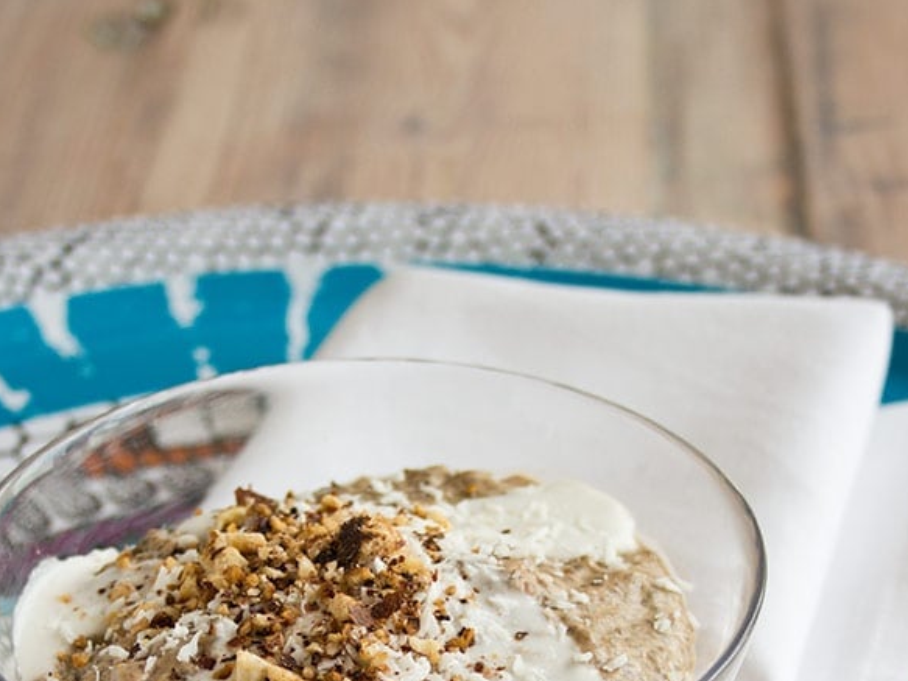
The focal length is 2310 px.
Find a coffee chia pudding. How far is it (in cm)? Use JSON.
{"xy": [365, 636], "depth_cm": 38.4}
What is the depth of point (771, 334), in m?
0.531
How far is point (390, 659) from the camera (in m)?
0.382
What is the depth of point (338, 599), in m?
0.389
